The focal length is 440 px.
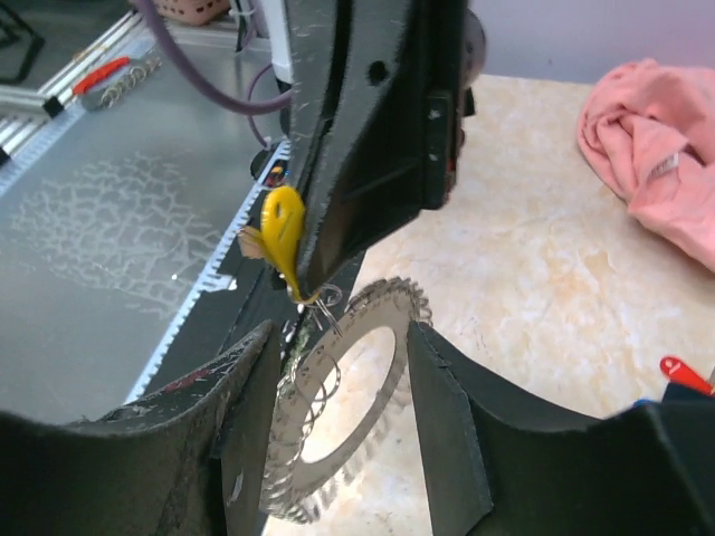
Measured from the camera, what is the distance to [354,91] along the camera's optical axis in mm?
152

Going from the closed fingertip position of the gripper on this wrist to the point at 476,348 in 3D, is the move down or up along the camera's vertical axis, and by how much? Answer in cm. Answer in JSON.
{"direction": "down", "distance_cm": 5.4}

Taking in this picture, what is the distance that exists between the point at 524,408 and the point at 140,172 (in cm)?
62.6

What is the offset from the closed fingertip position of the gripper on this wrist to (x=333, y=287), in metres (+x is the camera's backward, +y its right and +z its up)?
(-0.329, -0.022, 0.003)

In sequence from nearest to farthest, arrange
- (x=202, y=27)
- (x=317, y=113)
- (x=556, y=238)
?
(x=317, y=113) < (x=556, y=238) < (x=202, y=27)

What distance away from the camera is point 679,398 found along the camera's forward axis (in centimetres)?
36.2

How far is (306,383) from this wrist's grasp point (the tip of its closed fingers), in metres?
0.053

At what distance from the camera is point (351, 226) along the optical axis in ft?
0.551

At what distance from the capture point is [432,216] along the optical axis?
20.22 inches

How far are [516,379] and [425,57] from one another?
1.046 ft

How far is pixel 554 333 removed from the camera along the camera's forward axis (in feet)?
1.374

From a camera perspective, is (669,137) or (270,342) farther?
(669,137)

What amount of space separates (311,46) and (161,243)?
0.418 metres

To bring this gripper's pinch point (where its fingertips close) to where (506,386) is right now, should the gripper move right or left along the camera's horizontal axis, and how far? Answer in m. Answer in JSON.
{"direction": "right", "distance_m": 0.034}

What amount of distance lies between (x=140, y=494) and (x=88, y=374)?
44.8 cm

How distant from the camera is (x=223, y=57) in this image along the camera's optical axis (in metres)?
0.741

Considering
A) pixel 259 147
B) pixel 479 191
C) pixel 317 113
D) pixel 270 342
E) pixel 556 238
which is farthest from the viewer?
pixel 259 147

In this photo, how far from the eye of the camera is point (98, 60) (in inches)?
30.10

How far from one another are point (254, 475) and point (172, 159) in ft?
1.905

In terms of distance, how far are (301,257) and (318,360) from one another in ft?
0.201

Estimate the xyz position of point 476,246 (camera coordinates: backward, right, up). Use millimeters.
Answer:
(-484, 132, 28)

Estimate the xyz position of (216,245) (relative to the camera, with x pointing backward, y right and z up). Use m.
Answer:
(-0.507, -0.164, 0.031)

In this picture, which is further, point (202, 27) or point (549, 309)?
point (202, 27)

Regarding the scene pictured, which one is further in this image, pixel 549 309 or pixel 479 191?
pixel 479 191

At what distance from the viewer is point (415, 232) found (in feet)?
1.649

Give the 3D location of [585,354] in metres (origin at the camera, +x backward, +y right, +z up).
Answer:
(-0.405, 0.213, -0.077)

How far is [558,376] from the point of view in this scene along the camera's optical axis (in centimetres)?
39.5
